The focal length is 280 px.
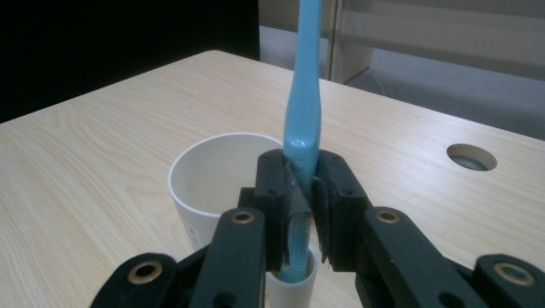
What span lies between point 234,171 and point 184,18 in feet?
2.804

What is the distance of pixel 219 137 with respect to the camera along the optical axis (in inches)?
7.58

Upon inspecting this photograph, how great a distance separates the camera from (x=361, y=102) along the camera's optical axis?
0.415 m

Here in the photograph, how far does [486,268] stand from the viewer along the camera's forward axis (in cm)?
5.5

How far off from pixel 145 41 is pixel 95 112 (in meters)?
0.461

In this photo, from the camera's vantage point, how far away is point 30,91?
0.610 meters

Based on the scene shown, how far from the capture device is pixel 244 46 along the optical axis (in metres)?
1.214

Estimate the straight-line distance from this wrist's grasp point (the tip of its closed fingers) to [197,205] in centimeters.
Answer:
10.3

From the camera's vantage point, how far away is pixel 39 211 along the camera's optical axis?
0.273m

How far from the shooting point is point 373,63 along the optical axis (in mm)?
2093

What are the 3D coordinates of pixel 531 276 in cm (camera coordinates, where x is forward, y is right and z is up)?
(5.3, 5.0, -2.3)

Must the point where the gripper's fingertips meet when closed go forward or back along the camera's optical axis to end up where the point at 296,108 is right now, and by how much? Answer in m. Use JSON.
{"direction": "back", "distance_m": 0.022}

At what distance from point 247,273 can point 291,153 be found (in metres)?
0.047

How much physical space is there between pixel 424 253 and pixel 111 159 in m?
0.354

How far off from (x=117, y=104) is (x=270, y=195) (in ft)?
1.475

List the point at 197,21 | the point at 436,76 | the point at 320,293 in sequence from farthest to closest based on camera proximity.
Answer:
1. the point at 436,76
2. the point at 197,21
3. the point at 320,293

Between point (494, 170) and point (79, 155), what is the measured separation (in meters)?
0.473

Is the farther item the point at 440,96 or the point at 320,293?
the point at 440,96

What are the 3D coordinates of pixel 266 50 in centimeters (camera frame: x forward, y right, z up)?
(226.6, -4.2, 83.8)

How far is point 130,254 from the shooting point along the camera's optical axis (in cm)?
23.1

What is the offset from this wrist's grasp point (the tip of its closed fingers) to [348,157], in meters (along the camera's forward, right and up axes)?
(0.204, 0.078, 0.003)

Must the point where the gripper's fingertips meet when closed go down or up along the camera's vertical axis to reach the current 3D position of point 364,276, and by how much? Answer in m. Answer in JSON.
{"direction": "down", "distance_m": 0.025}

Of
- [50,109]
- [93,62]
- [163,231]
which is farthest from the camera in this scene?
[93,62]

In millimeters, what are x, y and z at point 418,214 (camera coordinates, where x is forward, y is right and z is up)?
(250, 132, -55)

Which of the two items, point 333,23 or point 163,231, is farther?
point 333,23

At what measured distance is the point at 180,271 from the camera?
0.061m

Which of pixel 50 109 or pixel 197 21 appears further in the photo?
pixel 197 21
